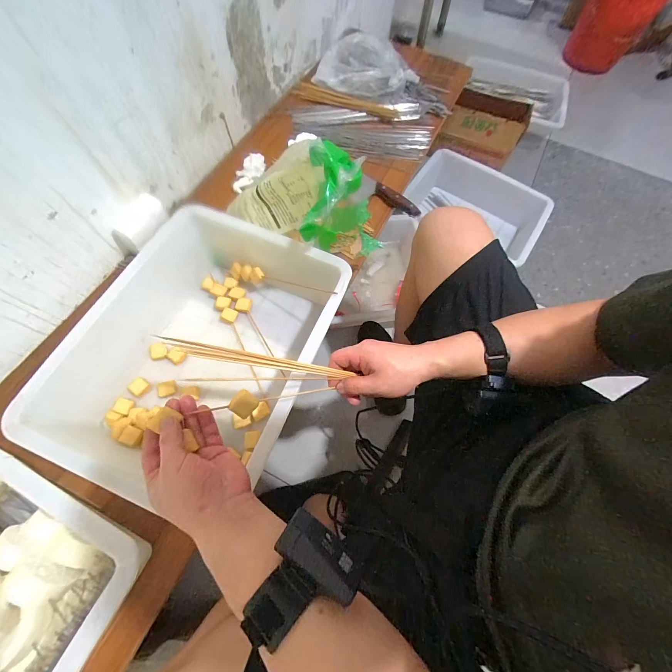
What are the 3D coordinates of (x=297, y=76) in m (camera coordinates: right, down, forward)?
(-0.107, -0.715, 0.824)

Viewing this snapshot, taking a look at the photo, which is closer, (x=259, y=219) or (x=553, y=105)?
(x=259, y=219)

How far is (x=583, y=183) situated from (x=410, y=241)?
83.8 cm

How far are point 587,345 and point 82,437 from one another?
64.8 centimetres

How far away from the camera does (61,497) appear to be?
345 millimetres

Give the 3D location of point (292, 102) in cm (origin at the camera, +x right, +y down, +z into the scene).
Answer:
(-11.5, -62.2, 79.6)

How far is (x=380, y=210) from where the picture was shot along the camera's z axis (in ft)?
2.32

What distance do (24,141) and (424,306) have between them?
60.8 cm

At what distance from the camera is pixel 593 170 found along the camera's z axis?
4.027 feet

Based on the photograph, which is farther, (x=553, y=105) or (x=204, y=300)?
(x=553, y=105)

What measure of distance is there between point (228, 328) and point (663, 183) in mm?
1734

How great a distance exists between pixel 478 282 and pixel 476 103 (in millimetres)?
979

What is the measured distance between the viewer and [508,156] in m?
1.12

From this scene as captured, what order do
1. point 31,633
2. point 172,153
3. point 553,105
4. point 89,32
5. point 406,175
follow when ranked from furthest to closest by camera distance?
point 553,105 > point 406,175 > point 172,153 > point 89,32 > point 31,633

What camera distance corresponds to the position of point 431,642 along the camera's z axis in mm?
302

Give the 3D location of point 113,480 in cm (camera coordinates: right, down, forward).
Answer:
(-25.5, 16.6, 34.4)

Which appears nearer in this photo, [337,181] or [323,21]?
[337,181]

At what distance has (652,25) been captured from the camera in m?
1.47

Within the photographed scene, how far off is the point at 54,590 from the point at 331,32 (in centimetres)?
132.6

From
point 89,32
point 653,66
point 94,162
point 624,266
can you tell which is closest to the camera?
point 89,32

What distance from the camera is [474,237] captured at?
44.2 cm

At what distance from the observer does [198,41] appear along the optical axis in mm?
540

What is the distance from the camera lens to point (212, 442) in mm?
331
